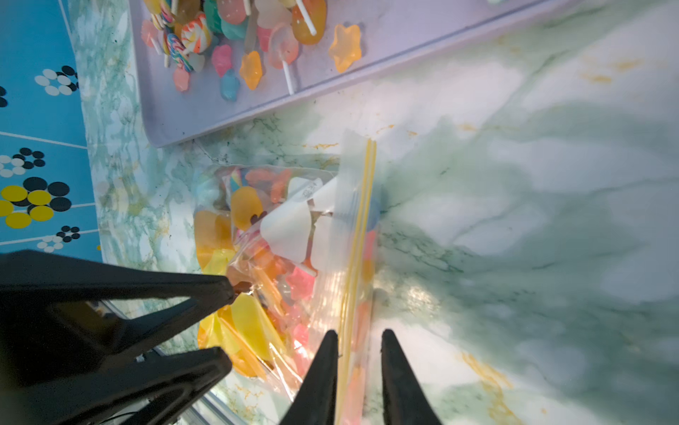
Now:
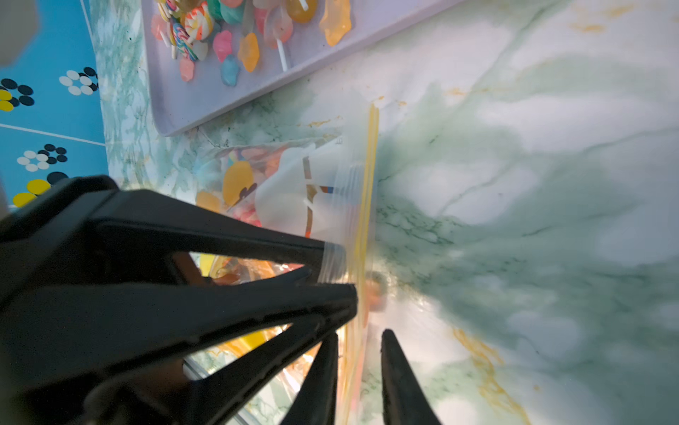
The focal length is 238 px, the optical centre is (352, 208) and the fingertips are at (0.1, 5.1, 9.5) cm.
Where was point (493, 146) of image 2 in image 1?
[503, 182]
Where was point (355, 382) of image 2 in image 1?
[357, 405]
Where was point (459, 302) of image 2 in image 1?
[469, 329]
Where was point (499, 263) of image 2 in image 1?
[509, 293]
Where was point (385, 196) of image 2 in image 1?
[395, 222]
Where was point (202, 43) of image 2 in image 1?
[199, 55]
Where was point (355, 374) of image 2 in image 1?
[356, 397]
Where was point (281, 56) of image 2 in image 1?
[287, 79]
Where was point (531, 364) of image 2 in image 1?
[539, 389]
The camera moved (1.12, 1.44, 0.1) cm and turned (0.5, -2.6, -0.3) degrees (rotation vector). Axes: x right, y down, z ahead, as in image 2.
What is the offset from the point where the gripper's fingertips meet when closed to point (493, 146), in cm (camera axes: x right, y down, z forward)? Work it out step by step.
Match in image 1: (503, 182)
Lens distortion: small
Without the rotation = (503, 182) rotated by (-0.5, 2.6, 0.3) degrees = (519, 184)
Parallax in y = 184 − 146 = 38 px
Pixels from centre = 184 − 208 = -24 px
Depth = (focal length × move down − pixels from centre × move ahead) ÷ parallax = (238 × 1.44 − (-24) × 0.1) ÷ 38 = (342.72 − (-2.4)) ÷ 38 = 345.12 ÷ 38 = 9.1 cm
Right of the camera ≈ 5.4 cm
Down from the camera ≈ -2.2 cm
From the fingertips = (right, down, depth) − fingertips = (5.4, -2.2, 9.1) − (0.1, 5.1, 9.5) = (5.3, -7.3, -0.4) cm
Between the fingers? no
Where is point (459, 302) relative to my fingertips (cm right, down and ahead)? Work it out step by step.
Match in image 1: (469, 329)
Lens distortion: small
Without the rotation = (469, 329) rotated by (-0.5, 2.6, 0.3) degrees = (483, 335)
Parallax in y = 335 − 302 = 33 px
Pixels from centre = 335 − 208 = 127 px
Depth = (focal length × move down − pixels from centre × move ahead) ÷ parallax = (238 × 1.44 − 127 × 0.1) ÷ 33 = (342.72 − 12.7) ÷ 33 = 330.02 ÷ 33 = 10.0 cm
Right of the camera ≈ 4.5 cm
Down from the camera ≈ 3.7 cm
From the fingertips = (right, down, depth) − fingertips = (4.5, 3.7, 10.0) − (0.1, 5.1, 9.5) = (4.4, -1.4, 0.5) cm
Between the fingers? maybe
